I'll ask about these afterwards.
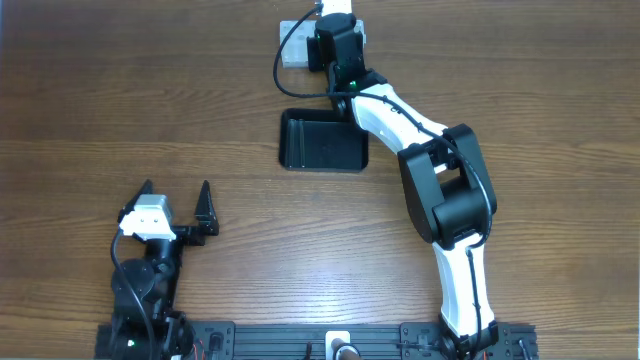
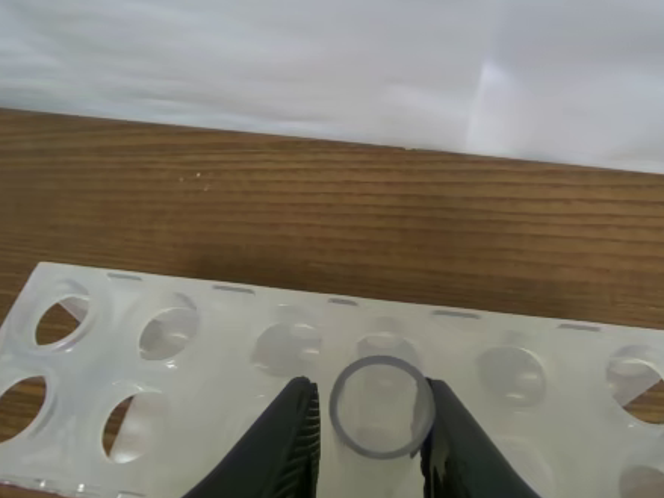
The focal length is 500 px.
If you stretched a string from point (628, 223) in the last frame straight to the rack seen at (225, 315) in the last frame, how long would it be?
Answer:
Measured in 3D, the distance from point (628, 223) in the last frame to the rack seen at (225, 315) in the last frame is 209 mm.
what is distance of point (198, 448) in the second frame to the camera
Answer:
From where the picture was taken, point (198, 448) in the second frame is about 120 mm away.
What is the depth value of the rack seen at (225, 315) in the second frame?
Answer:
Measured from the camera, the rack seen at (225, 315) in the second frame is 135 mm away.
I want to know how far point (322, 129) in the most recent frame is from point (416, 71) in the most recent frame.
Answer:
The direct distance between point (322, 129) in the most recent frame and point (416, 71) in the most recent frame works out to 67 mm.
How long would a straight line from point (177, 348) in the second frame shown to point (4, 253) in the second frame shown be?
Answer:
From point (177, 348) in the second frame shown to point (4, 253) in the second frame shown it is 193 mm.
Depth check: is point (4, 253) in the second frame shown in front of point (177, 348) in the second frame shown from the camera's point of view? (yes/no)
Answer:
No.
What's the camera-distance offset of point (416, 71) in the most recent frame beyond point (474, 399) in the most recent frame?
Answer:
From the camera, point (416, 71) in the most recent frame is more distant than point (474, 399) in the most recent frame by 125 mm.
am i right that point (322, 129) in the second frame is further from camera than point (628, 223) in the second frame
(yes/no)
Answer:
Yes.
